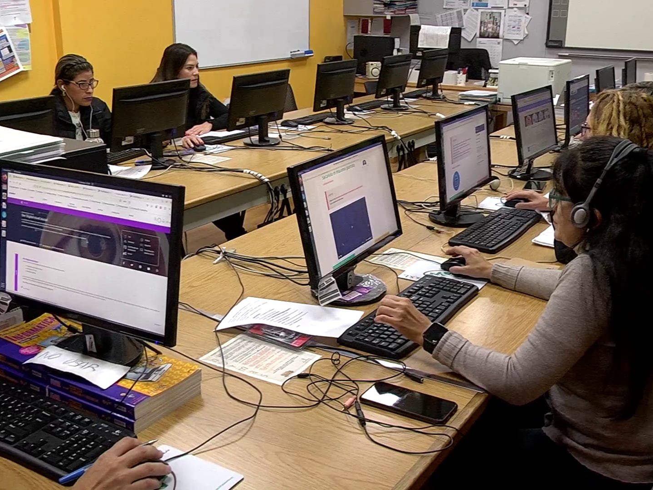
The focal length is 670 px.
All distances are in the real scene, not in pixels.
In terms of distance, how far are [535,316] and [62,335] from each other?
1.16 metres

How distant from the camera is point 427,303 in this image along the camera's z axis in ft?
5.80

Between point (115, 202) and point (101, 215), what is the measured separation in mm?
45

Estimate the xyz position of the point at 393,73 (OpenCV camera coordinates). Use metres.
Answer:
(0.48, -1.23, 4.83)

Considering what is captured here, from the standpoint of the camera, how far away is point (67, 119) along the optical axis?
3.60 metres

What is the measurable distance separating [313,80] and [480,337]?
19.2 feet

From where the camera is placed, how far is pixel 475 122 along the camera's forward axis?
2514 mm

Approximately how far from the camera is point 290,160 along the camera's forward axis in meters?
3.48

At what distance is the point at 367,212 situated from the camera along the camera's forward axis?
1848mm

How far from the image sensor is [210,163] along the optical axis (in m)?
3.39

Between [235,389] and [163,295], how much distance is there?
28cm

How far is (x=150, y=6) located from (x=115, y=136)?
255 centimetres

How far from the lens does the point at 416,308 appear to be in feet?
5.52

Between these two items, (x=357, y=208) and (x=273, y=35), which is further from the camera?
(x=273, y=35)

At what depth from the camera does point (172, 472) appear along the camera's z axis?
112 centimetres

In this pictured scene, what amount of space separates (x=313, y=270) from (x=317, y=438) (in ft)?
1.64

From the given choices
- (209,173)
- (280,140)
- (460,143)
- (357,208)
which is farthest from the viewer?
(280,140)

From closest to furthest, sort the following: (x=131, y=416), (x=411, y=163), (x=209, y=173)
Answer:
(x=131, y=416) → (x=209, y=173) → (x=411, y=163)

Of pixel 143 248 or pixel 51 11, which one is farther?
pixel 51 11

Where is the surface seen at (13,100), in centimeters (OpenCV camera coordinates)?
(-109, -50, 235)

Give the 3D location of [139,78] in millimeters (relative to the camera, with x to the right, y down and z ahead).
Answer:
(-1454, -1295, 5236)

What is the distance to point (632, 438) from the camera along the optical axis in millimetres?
1376

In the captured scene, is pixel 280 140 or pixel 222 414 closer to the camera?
pixel 222 414
